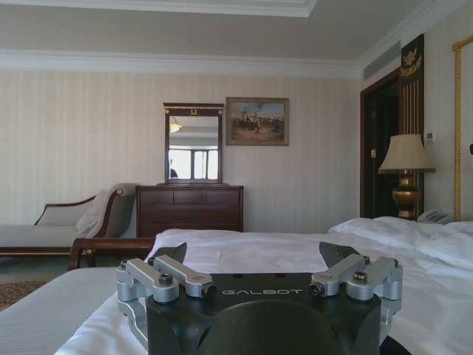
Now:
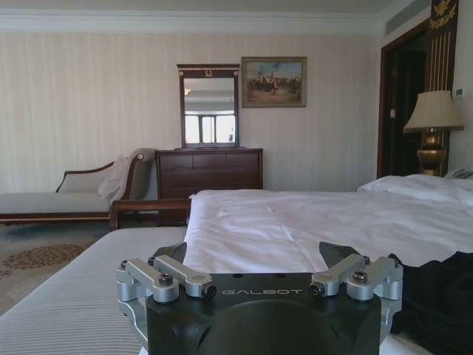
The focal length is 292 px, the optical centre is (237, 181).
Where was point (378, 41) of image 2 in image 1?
[357, 85]
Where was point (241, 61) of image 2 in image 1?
[225, 100]
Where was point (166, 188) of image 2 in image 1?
[145, 223]
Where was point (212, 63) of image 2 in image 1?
[197, 103]
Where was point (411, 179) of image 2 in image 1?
[378, 222]
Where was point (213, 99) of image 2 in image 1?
[198, 136]
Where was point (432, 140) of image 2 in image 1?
[406, 181]
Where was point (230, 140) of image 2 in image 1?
[213, 177]
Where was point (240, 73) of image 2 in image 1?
[225, 112]
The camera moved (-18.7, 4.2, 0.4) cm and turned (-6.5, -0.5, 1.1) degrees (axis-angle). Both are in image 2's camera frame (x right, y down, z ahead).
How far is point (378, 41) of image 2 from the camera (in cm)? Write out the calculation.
In image 1: (357, 85)
Lens distortion: small
Corrected for the turn = (357, 85) rotated by (6.5, 0.5, -1.1) degrees = (363, 44)
Disparity in x = 363 − 378 = -15 px
Pixels from centre = 363 − 237 = 126 px
Depth = (focal length × move right − pixels from centre × move ahead) / disparity = (292 × (-18.7) − 126 × 0.4) / (-15) = (-5460.4 − 50.4) / (-15) = -5510.8 / (-15) = 367.4 cm
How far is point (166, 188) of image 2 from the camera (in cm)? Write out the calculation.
In image 1: (145, 223)
Lens distortion: small
Corrected for the turn = (145, 223) rotated by (6.5, 0.5, -1.1) degrees = (149, 191)
Disparity in x = 149 − 166 = -17 px
Pixels from centre = 149 − 237 = -88 px
Depth = (focal length × move right − pixels from centre × move ahead) / disparity = (292 × (-18.7) − (-88) × 0.4) / (-17) = (-5460.4 − (-35.2)) / (-17) = -5425.2 / (-17) = 319.1 cm
